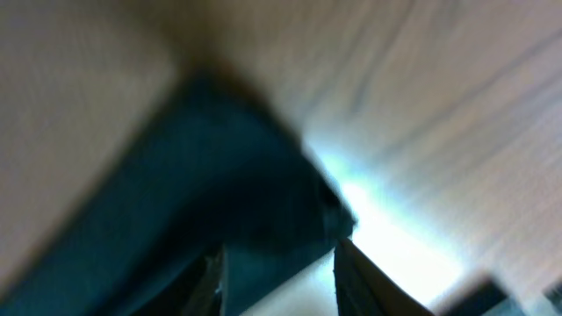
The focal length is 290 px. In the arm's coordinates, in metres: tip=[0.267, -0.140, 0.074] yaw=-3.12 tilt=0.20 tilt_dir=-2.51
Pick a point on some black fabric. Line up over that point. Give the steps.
Black fabric: at (213, 184)
Where the gripper would land: (256, 169)
Error right in the image ≈ -0.026 m
Error up in the image ≈ -0.008 m
Image right, in the arm's axes = (cos(yaw), sin(yaw)) = (cos(-3.12), sin(-3.12)) = (-1.000, -0.022)
Image up, in the arm's axes = (-sin(yaw), cos(yaw)) = (0.022, -1.000)
Move = error right * image right + error up * image up = -0.026 * (-1.000, -0.022) + (-0.008) * (0.022, -1.000) = (0.026, 0.009) m
Target = tip + move = (0.267, -0.140) + (0.026, 0.009) = (0.293, -0.131) m
Length of the move = sqrt(0.026^2 + 0.009^2) = 0.028 m
Lined up to begin with (within 0.02 m)? 0.028 >= 0.02, so no
